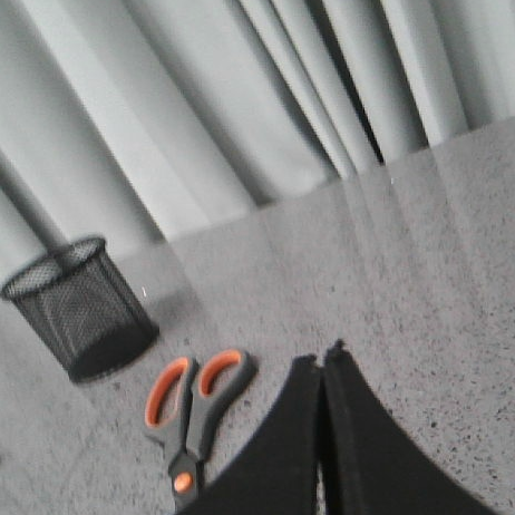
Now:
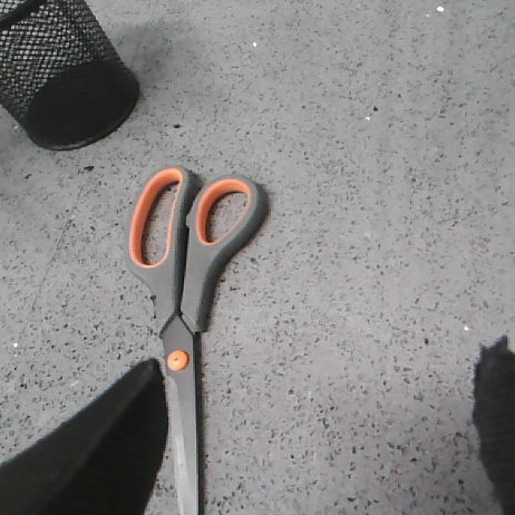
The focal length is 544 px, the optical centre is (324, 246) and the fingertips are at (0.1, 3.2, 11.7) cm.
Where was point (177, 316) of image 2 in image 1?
[183, 453]
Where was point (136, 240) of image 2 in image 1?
[151, 412]
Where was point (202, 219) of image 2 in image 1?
[204, 384]
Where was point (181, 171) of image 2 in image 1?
[186, 357]
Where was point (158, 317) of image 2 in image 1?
[167, 455]
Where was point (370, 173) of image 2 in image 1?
[333, 323]
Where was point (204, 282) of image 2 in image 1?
[205, 421]
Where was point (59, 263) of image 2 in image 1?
[87, 453]
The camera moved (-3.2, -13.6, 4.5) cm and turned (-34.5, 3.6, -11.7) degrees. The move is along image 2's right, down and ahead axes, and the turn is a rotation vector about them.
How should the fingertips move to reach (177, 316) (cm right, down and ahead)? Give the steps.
Match in image 1: (183, 453)
Lens distortion: small
Without the rotation = (183, 453) rotated by (34.5, -3.6, 11.7) degrees = (144, 80)
Disparity in y = 80 - 316 = -236 px
Pixels from centre = 80 - 246 = -166 px
Depth = (focal length · move down - pixels from centre · move ahead) / disparity = (544 · (-13.6) - (-166) · 4.5) / (-236) = (-7398.4 - (-747)) / (-236) = -6651.4 / (-236) = 28.2 cm
Right of the camera = (x - centre x) · depth / focal length = (177 - 324) · 28.2 / 544 = -7.6 cm
Down from the camera = (y - centre y) · depth / focal length = (316 - 246) · 28.2 / 544 = 3.6 cm
From the fingertips = (right, down, depth) - fingertips = (-7.6, 3.6, 28.2) - (0.1, 3.2, 11.7) = (-7.7, 0.4, 16.5) cm
Between the fingers? no
